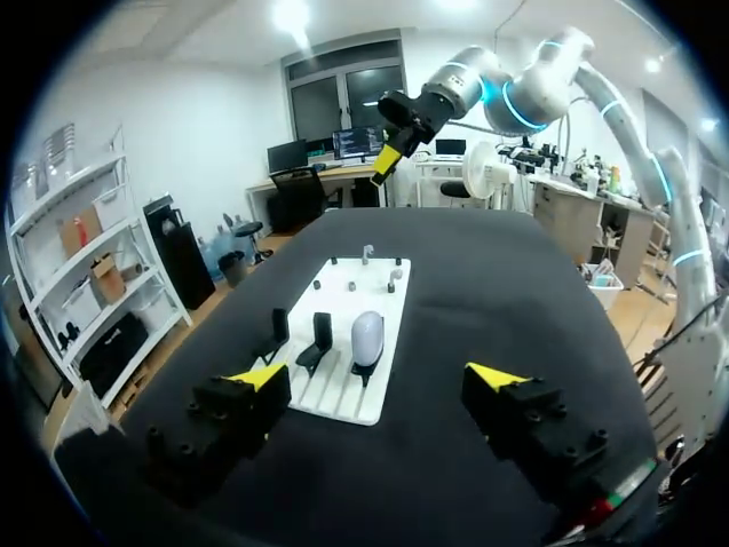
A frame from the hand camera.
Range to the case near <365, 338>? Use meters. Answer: about 0.208 meters
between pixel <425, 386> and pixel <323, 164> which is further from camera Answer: pixel <323, 164>
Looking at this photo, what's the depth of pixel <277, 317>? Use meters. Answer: about 0.279 meters
